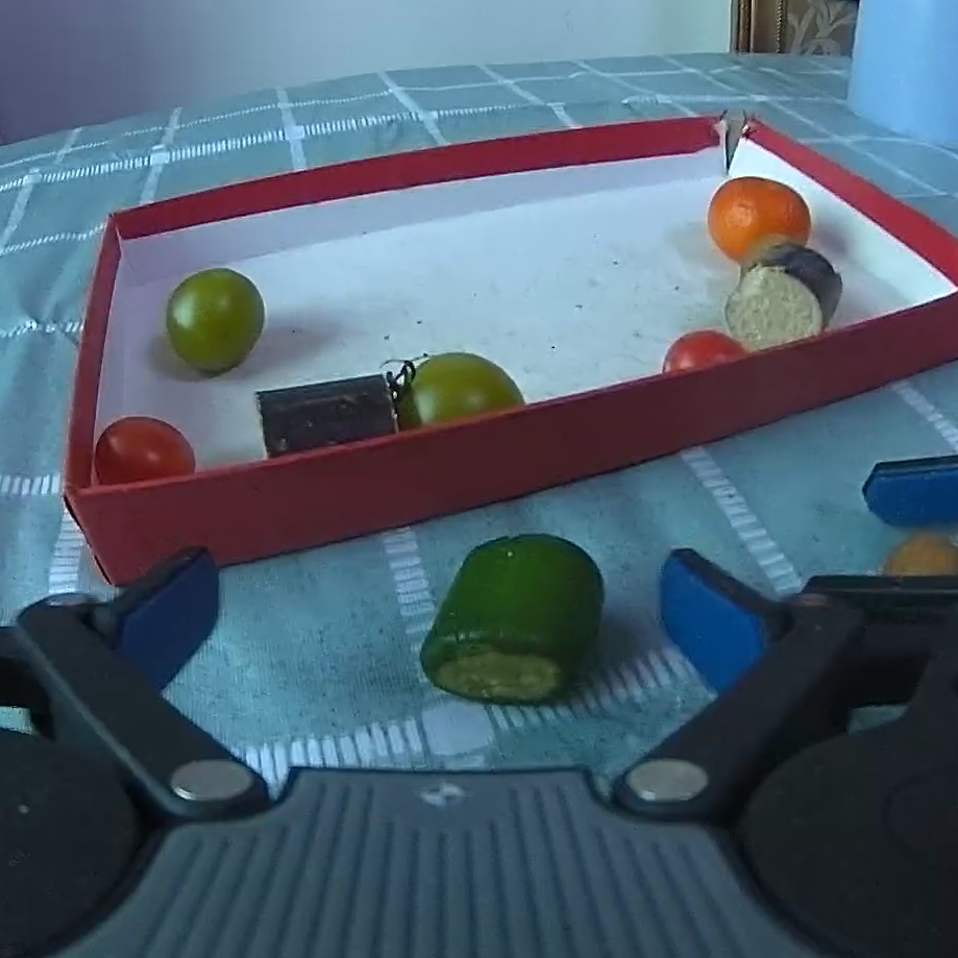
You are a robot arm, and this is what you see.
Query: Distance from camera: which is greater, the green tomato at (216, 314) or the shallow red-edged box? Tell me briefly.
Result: The shallow red-edged box is further.
